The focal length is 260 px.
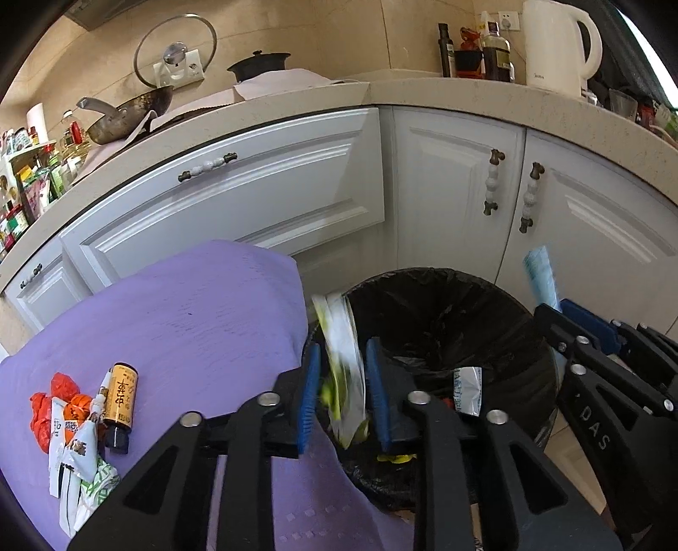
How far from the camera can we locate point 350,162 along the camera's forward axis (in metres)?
0.541

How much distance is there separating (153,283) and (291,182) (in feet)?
1.163

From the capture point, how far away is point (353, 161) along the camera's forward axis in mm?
541

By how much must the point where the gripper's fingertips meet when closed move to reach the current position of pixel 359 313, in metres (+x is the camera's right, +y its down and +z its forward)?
(0.021, 0.000, 0.188)

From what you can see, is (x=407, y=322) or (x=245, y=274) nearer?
(x=245, y=274)

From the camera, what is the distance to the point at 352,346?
0.358 ft

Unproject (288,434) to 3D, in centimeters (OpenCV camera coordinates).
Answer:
(-1.6, 4.3, 6.5)

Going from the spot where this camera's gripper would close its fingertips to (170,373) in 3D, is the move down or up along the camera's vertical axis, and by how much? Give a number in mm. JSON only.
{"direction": "down", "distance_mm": 32}

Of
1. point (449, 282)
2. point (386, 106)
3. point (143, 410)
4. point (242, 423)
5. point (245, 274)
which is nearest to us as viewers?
point (242, 423)

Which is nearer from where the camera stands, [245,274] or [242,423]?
[242,423]

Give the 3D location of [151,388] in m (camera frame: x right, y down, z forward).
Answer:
(-0.146, 0.078, 0.146)

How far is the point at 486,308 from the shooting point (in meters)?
0.292

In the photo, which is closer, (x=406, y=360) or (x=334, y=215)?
(x=406, y=360)

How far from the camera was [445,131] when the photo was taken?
1.306 feet

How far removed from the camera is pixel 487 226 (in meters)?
0.416

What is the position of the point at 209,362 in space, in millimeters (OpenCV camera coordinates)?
(-95, 55, 162)

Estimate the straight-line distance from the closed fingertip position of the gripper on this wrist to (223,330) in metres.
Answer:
0.107

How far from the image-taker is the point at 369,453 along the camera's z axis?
8.90 inches

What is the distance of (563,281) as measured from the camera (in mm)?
302

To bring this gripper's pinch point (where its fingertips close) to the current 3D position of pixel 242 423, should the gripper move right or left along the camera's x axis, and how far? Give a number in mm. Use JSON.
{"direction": "left", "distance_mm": 28}

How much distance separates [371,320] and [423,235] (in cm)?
36.2

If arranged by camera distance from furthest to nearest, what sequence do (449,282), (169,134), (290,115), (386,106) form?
(386,106) > (290,115) > (169,134) > (449,282)

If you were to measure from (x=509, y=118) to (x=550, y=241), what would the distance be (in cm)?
19.6

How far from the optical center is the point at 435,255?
23.60 inches

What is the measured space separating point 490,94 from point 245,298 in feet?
1.370

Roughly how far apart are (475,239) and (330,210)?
33.1 cm

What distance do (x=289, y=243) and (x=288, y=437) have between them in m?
0.559
